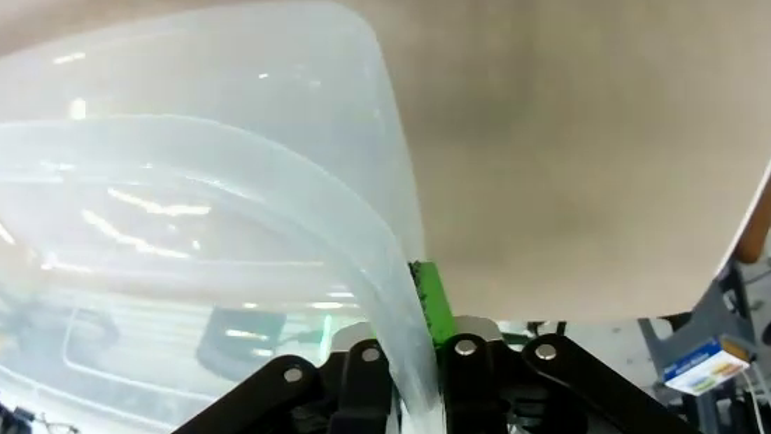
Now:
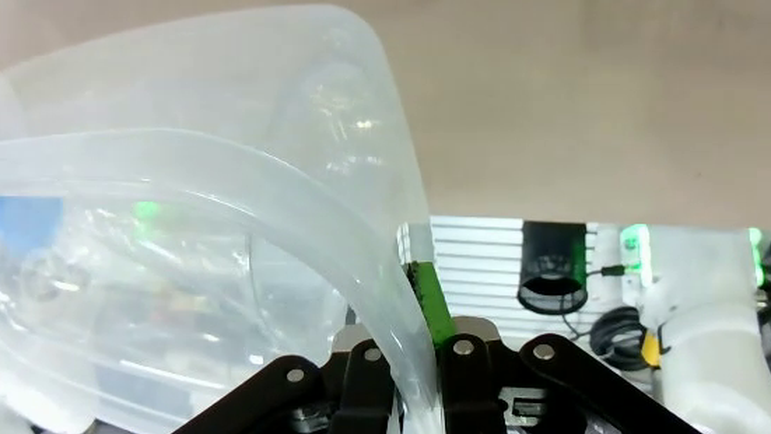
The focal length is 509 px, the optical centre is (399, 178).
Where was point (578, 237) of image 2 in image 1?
hidden
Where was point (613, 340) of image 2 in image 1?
hidden
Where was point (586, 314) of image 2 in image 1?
hidden
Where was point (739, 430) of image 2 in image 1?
out of view
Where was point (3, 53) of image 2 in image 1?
out of view
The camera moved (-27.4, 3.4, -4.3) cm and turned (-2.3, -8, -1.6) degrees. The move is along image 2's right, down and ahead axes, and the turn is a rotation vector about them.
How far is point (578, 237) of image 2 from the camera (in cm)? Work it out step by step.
In image 1: hidden, so can't triangulate
Depth ≈ 55.9 cm
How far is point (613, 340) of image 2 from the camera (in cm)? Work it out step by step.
In image 1: hidden, so can't triangulate
Depth ≈ 72.0 cm
